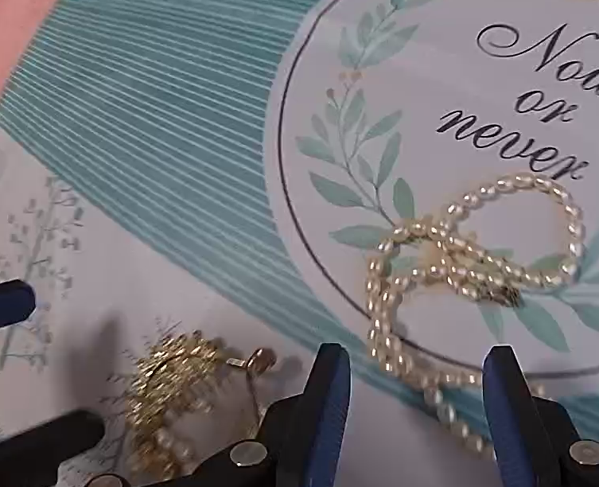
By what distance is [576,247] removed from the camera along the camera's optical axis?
0.137m

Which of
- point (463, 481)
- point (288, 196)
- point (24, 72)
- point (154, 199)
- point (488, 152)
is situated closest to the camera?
point (463, 481)

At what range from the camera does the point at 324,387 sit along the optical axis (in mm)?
103

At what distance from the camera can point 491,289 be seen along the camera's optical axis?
145mm

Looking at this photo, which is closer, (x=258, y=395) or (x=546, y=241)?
(x=546, y=241)

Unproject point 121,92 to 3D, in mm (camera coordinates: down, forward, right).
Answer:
(-77, 238, -97)

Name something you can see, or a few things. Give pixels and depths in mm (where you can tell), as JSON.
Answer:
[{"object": "tablecloth", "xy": [170, 15], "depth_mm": 239}, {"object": "pearl necklace", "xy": [464, 254]}]

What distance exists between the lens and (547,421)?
8.3 centimetres

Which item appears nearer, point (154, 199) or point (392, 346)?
point (392, 346)

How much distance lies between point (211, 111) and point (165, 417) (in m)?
0.128

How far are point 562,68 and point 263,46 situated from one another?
0.127m

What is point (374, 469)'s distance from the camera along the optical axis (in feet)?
0.482

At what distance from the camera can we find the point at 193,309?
187mm

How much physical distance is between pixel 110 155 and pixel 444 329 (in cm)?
17.7

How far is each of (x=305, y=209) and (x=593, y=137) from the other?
0.349ft

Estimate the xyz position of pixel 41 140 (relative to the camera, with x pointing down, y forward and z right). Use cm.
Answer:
(-5.9, 25.9, -15.8)

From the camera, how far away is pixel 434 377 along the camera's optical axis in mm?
146

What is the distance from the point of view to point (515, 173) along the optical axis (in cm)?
15.0
